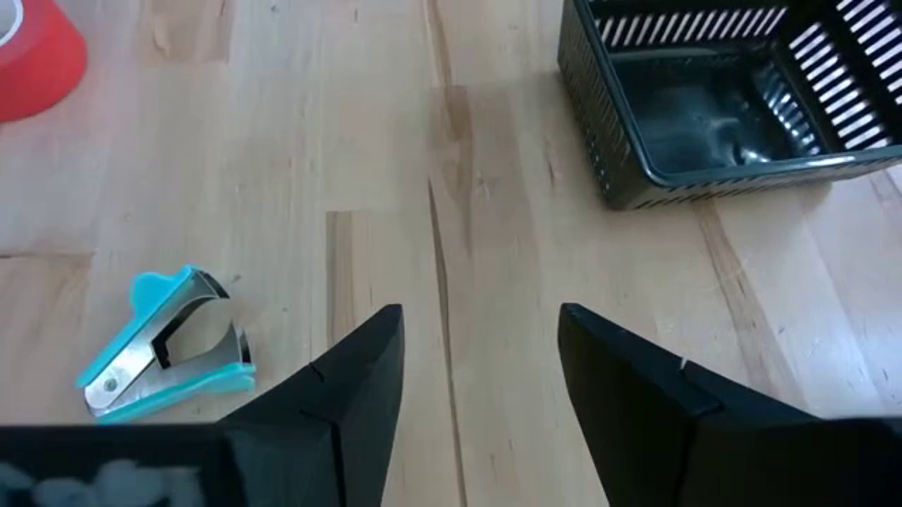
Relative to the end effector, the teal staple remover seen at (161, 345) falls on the left.
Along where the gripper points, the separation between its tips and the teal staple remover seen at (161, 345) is 3.8 centimetres.
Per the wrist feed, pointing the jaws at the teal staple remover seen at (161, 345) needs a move down.
